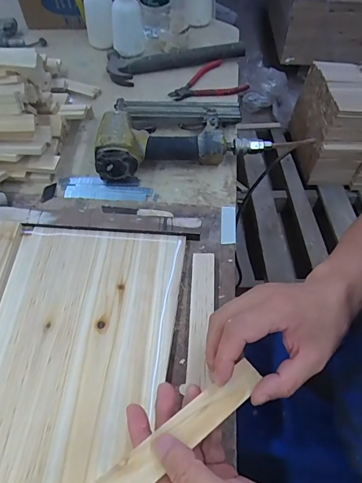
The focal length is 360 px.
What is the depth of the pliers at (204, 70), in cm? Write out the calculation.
Opposite edges: (168, 94), (249, 86)
Real size across the line of sight ≈ 15.2 cm
Size in the image = √((249 − 168)² + (94 − 86)²) = 81 px
Distance = focal length × real size / size in the image = 360 × 15.2 / 81 = 67.6 cm
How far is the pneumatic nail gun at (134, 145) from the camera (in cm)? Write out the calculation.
Opposite edges: (94, 146), (225, 152)
Real size across the line of sight ≈ 20.8 cm
Size in the image = √((225 − 94)² + (152 − 146)²) = 131 px
Distance = focal length × real size / size in the image = 360 × 20.8 / 131 = 57.2 cm
